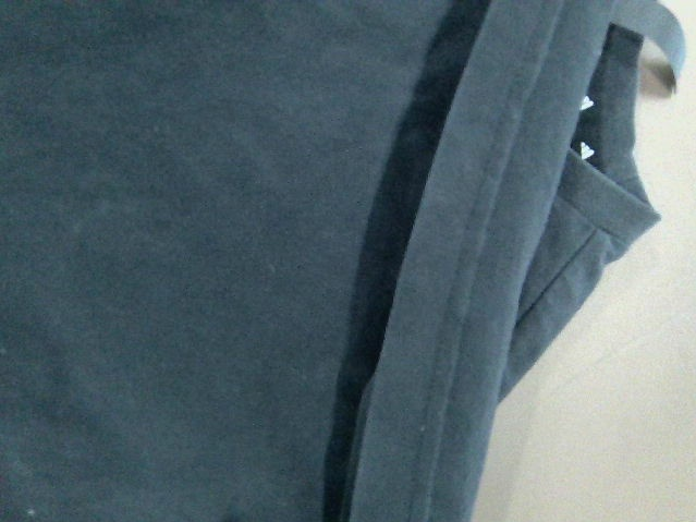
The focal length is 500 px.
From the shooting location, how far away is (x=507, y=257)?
0.492 ft

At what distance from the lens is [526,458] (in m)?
0.18

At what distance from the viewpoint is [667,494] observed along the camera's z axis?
193 mm

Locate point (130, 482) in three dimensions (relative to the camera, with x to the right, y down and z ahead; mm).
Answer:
(-60, 61, 139)

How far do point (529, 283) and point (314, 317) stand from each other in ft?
0.24

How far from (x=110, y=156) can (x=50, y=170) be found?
0.052ft

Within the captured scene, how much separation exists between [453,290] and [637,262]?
9.5 centimetres

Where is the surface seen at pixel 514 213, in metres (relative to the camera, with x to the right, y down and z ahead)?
(0.050, -0.014, 0.150)

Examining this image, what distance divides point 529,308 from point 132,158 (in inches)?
5.27

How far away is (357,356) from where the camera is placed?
0.519ft

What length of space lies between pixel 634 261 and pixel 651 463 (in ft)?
0.26

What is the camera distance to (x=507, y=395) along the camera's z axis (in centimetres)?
17.2

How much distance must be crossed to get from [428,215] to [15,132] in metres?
0.12

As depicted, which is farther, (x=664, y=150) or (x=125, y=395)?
(x=664, y=150)

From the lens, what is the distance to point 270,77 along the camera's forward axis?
154 millimetres

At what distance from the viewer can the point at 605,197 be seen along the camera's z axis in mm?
173

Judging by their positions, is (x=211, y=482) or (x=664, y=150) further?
(x=664, y=150)

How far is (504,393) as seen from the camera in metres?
0.17

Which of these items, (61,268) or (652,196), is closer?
(61,268)

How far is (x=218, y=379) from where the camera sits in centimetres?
14.6

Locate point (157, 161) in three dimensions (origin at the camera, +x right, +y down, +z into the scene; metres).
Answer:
(-0.055, -0.029, 0.145)
